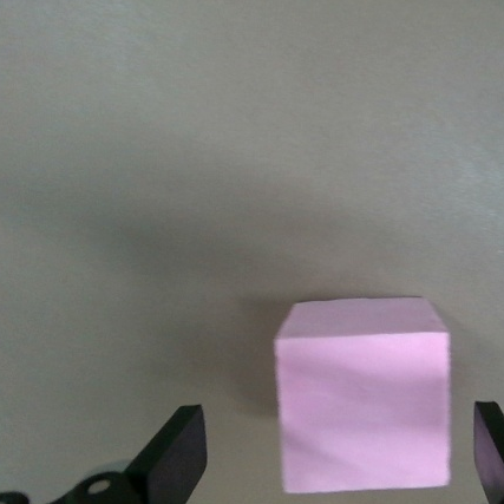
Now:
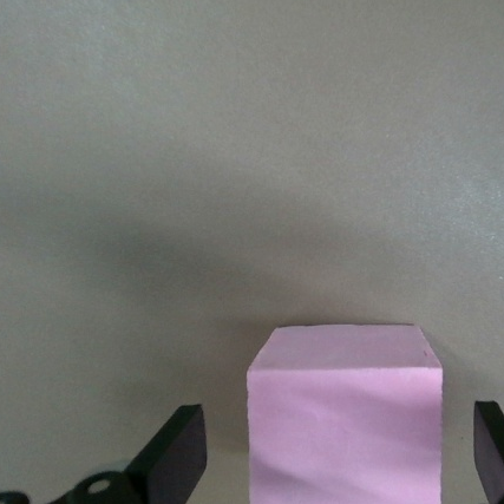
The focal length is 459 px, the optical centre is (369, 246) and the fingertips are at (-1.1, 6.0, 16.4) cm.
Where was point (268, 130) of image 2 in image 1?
[282, 121]
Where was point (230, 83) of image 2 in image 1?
[245, 78]
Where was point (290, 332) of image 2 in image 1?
[309, 306]
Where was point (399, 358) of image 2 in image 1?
[409, 326]
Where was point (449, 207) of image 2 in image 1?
[451, 187]
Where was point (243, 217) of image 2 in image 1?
[261, 203]
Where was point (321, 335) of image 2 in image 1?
[338, 308]
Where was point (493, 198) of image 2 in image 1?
[492, 178]
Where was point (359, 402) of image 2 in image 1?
[375, 364]
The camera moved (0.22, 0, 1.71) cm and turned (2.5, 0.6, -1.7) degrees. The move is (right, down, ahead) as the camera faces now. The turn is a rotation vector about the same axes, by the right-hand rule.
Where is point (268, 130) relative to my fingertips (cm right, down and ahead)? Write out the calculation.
Same point in image 1: (282, 121)
Lens distortion: small
With the camera's turn undone = (282, 121) rotated by (-2.5, -0.6, 1.7) degrees = (281, 139)
Disparity in x = 281 - 268 = 13 px
Pixels from centre = 281 - 369 = -88 px
Depth = (focal length * move right - pixels from centre * move ahead) / disparity = (459 * 0.22 - (-88) * 1.71) / 13 = (100.98 - (-150.48)) / 13 = 251.46 / 13 = 19.3 cm
Right of the camera = (x - centre x) * depth / focal length = (268 - 369) * 19.3 / 459 = -4.2 cm
Down from the camera = (y - centre y) * depth / focal length = (130 - 246) * 19.3 / 459 = -4.9 cm
Offset = (right, down, depth) - fingertips = (-4.2, -4.9, 19.3) - (-1.1, 6.0, 16.4) = (-3.1, -10.9, 2.9) cm
Between the fingers? no
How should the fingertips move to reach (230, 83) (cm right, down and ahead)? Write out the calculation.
Same point in image 1: (245, 78)
Lens distortion: small
With the camera's turn undone = (245, 78) rotated by (-2.5, -0.6, 1.7) degrees = (246, 96)
Disparity in x = 246 - 230 = 16 px
Pixels from centre = 246 - 369 = -123 px
Depth = (focal length * move right - pixels from centre * move ahead) / disparity = (459 * 0.22 - (-123) * 1.71) / 16 = (100.98 - (-210.33)) / 16 = 311.31 / 16 = 19.5 cm
Right of the camera = (x - centre x) * depth / focal length = (230 - 369) * 19.5 / 459 = -5.9 cm
Down from the camera = (y - centre y) * depth / focal length = (83 - 246) * 19.5 / 459 = -6.9 cm
Offset = (right, down, depth) - fingertips = (-5.9, -6.9, 19.5) - (-1.1, 6.0, 16.4) = (-4.8, -12.9, 3.1) cm
Between the fingers? no
